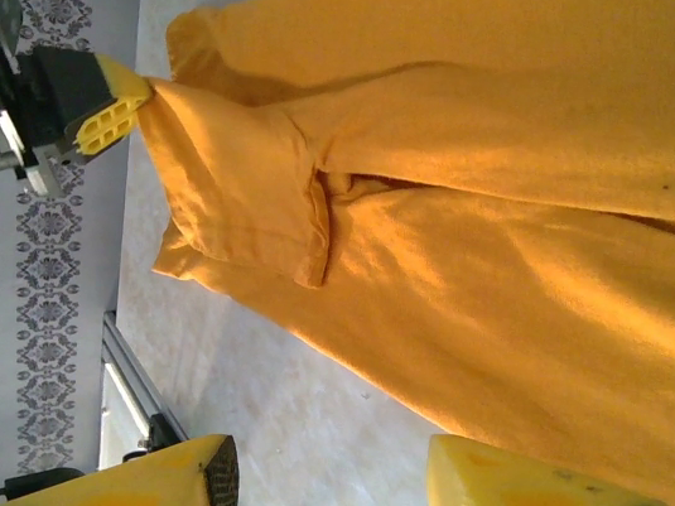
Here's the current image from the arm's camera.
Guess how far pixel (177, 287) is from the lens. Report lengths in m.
Roughly 0.466 m from the viewpoint.
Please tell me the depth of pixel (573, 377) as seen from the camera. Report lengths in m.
I'd say 0.177 m.
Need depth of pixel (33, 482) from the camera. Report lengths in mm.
378 mm from the camera.
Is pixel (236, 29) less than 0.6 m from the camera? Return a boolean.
true
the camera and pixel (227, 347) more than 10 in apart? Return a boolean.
true
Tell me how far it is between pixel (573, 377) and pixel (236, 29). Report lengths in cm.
Straight line: 29.0 cm.
